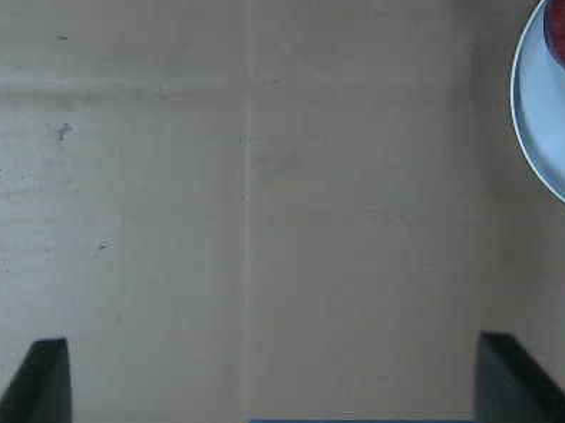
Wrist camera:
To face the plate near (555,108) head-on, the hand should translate 20.0 centimetres to the right and 3.4 centimetres up.
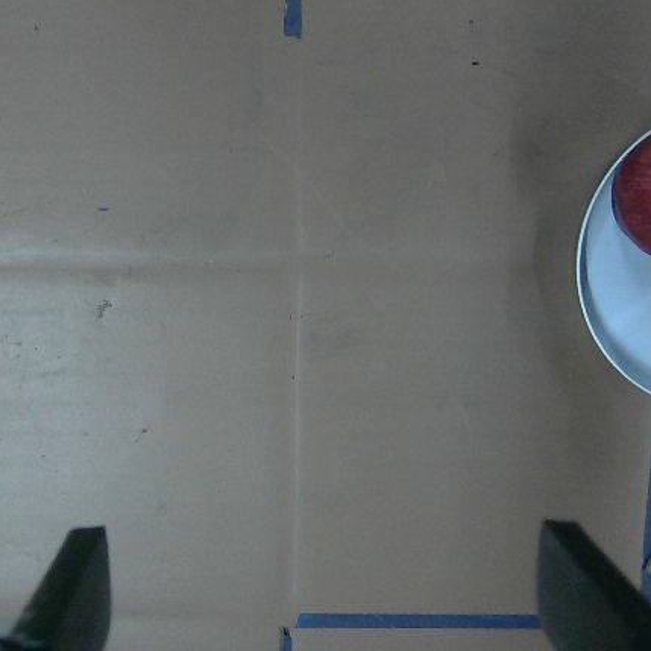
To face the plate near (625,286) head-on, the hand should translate 20.2 centimetres to the right and 3.2 centimetres up.
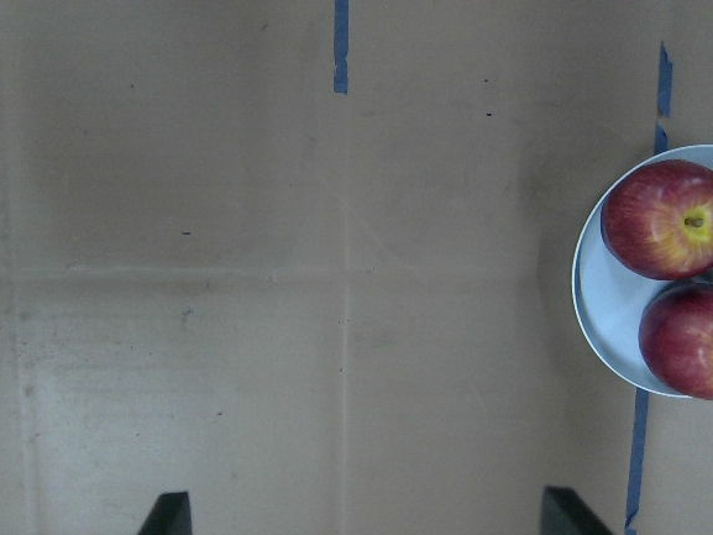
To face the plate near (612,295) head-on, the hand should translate 20.2 centimetres to the right and 3.2 centimetres up.
